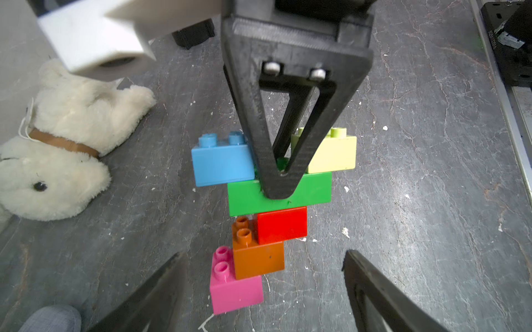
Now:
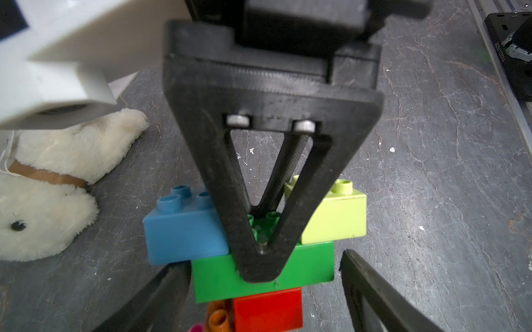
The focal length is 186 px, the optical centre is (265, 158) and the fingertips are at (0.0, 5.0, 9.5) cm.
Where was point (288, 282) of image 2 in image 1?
[298, 202]
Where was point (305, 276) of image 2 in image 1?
[310, 199]
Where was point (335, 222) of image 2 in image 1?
[332, 157]
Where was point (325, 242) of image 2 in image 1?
[324, 172]
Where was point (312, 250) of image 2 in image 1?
[315, 178]
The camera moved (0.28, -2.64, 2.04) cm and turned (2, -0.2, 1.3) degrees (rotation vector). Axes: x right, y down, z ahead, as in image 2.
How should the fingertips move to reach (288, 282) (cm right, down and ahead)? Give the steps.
In image 1: (298, 202)
Lens distortion: small
Without the rotation = (298, 202) rotated by (-2, 0.2, -1.3) degrees = (300, 208)
Shift in y = 208 - 282 = -74 px
Pixels from centre = 208 - 158 = 50 px
Depth = (focal length * move down - pixels from centre * move ahead) / shift = (186 * (-2.64) - 50 * 2.04) / (-74) = (-491.04 - 102) / (-74) = -593.04 / (-74) = 8.0 cm
Right of the camera ~ 1.0 cm
Down from the camera ~ 5.0 cm
From the fingertips = (right, down, depth) - fingertips = (1.0, 5.0, 8.0) - (0.0, 5.0, 9.5) = (1.0, 0.0, -1.5) cm
Is that point where the fingertips would close? yes
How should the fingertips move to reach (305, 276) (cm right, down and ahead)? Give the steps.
In image 1: (310, 199)
Lens distortion: small
Without the rotation = (310, 199) rotated by (-2, 0.2, -1.3) degrees = (312, 205)
Shift in y = 205 - 276 = -71 px
Pixels from centre = 205 - 158 = 47 px
Depth = (focal length * move down - pixels from centre * move ahead) / shift = (186 * (-2.64) - 47 * 2.04) / (-71) = (-491.04 - 95.88) / (-71) = -586.92 / (-71) = 8.3 cm
Right of the camera ~ 1.8 cm
Down from the camera ~ 4.9 cm
From the fingertips = (right, down, depth) - fingertips = (1.8, 4.9, 8.3) - (0.0, 5.0, 9.5) = (1.8, -0.1, -1.2) cm
Is that point where the fingertips would close? yes
